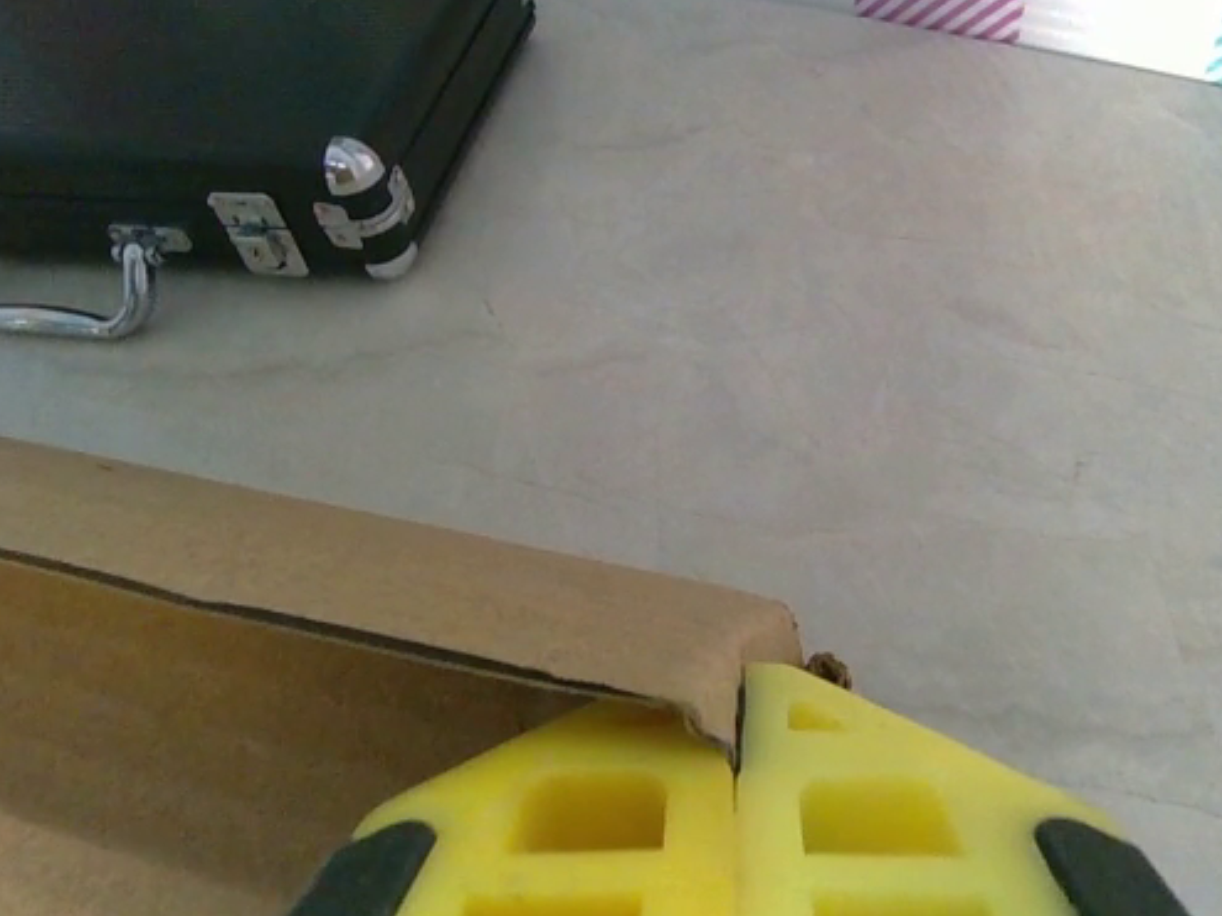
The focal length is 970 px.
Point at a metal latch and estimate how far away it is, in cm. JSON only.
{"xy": [250, 216], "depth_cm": 36.6}
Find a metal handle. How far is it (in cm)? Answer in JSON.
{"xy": [134, 255], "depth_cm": 37.7}
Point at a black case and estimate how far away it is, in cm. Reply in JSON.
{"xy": [250, 92], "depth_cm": 37.9}
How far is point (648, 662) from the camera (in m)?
0.079
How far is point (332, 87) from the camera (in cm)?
37.6
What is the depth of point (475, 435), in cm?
34.2
